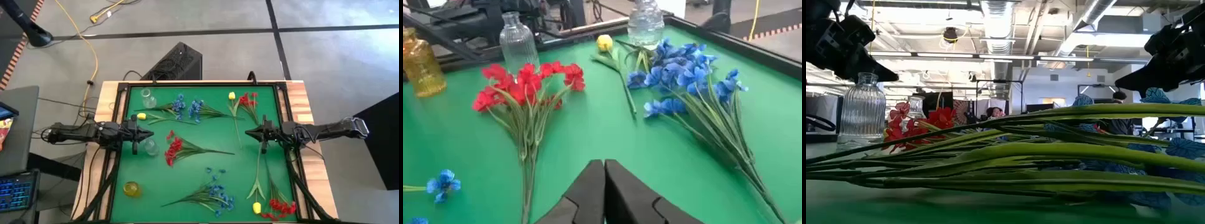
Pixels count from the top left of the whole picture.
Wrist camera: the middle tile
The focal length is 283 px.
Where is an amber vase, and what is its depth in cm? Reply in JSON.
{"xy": [420, 62], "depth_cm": 54.1}
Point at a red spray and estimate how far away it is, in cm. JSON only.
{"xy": [526, 84], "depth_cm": 41.3}
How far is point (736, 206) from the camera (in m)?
0.244
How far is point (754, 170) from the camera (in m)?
0.265
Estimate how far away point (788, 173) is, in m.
0.266
